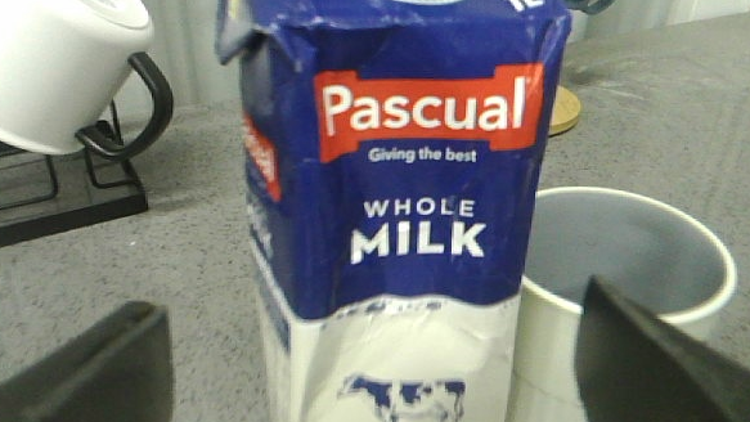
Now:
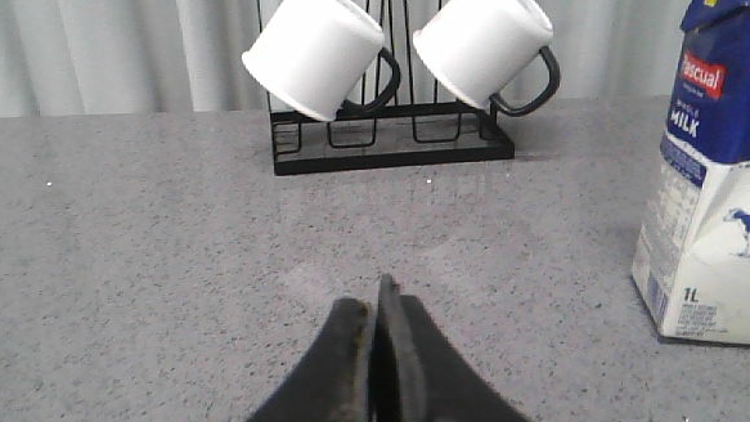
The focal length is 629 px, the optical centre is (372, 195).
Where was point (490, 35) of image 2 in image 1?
[32, 48]
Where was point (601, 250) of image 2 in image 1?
[240, 369]
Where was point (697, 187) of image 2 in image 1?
[286, 349]
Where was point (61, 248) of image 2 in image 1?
out of view
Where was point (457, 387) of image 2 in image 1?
on the gripper
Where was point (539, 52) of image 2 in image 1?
[130, 63]
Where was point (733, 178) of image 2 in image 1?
[333, 336]
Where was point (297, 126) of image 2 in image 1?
out of view
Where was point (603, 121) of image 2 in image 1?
hidden
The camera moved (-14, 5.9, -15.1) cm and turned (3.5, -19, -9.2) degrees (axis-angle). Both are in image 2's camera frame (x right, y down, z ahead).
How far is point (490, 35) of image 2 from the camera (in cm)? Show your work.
Match in image 1: (32, 48)
Lens distortion: small
Without the rotation = (32, 48) rotated by (-3.5, 19, 9.2) degrees = (291, 70)
Parallax in x = 291 - 490 = -199 px
Pixels from centre = 291 - 372 = -81 px
Depth = (focal length * move right - pixels from centre * move ahead) / parallax = (629 * (-14) - (-81) * (-15.1)) / (-199) = (-8806 - 1223.1) / (-199) = -10029.1 / (-199) = 50.4 cm
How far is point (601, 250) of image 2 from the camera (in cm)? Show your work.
Match in image 1: (240, 369)
Lens distortion: small
Without the rotation = (240, 369) rotated by (-3.5, 19, 9.2) degrees = (420, 400)
Parallax in x = 420 - 601 = -181 px
Pixels from centre = 420 - 372 = 48 px
Depth = (focal length * move right - pixels from centre * move ahead) / parallax = (629 * (-14) - 48 * (-15.1)) / (-181) = (-8806 - (-724.8)) / (-181) = -8081.2 / (-181) = 44.6 cm
